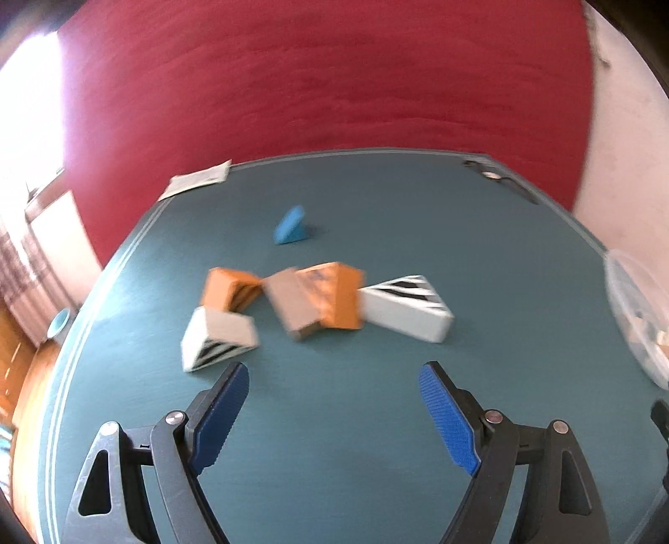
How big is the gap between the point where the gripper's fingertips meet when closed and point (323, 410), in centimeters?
3.4

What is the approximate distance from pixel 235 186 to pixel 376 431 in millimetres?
412

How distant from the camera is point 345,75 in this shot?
395mm

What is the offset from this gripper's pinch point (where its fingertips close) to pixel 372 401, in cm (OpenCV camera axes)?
(2.2, 2.8, 1.2)

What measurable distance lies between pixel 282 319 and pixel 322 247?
9.2 centimetres

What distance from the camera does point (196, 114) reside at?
404mm

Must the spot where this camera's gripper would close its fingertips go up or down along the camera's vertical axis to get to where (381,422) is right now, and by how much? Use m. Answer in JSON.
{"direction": "down", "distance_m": 0.038}

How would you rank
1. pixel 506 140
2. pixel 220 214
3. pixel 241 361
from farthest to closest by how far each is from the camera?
pixel 506 140
pixel 220 214
pixel 241 361

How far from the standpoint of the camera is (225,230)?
0.287 m

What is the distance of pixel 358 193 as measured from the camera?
331 millimetres

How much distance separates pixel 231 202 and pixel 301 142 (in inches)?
10.05

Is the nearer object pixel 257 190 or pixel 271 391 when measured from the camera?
pixel 271 391

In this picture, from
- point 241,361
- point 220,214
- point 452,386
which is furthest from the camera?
point 220,214

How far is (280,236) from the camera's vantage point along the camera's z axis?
0.838ft

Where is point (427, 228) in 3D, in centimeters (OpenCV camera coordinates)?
(10.1, -7.3, 26.7)

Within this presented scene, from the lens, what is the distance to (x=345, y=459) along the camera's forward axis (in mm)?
119

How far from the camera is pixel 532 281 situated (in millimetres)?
203

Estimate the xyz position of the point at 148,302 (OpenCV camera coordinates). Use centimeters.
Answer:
(-18.8, 0.7, 20.9)

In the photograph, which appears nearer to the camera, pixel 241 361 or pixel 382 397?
pixel 382 397

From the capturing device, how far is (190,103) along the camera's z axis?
383 mm

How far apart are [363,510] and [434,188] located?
1.262 feet

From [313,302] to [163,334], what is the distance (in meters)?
0.134

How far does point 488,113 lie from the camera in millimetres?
439

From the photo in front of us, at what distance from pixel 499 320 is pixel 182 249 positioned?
0.335 m

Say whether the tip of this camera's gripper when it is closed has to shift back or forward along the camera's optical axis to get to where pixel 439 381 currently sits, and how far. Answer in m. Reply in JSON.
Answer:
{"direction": "back", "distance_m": 0.037}

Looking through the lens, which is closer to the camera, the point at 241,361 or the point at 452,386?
the point at 452,386

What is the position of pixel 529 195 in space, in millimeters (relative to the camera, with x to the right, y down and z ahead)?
(337, -173, 333)
